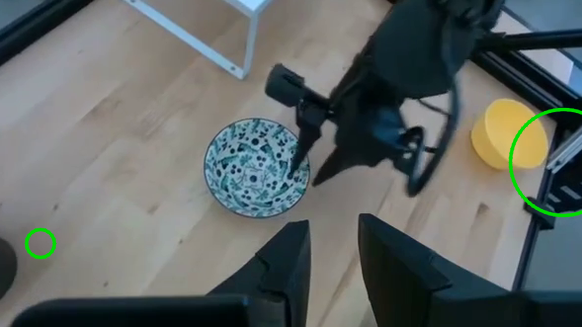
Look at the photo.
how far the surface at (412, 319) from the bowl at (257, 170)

My estimate is 0.355 metres.

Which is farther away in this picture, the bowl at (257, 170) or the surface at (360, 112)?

The bowl at (257, 170), I'd say.

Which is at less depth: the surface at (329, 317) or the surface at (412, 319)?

The surface at (412, 319), I think.

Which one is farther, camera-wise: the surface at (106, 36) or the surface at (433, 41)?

The surface at (106, 36) sits farther back.

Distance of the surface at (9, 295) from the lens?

0.321 metres.

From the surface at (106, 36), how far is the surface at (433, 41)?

I'd say 0.418 metres.

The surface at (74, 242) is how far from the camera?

It's roughly 0.347 metres from the lens.

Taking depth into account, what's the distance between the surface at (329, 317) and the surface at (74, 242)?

Approximately 0.298 metres.

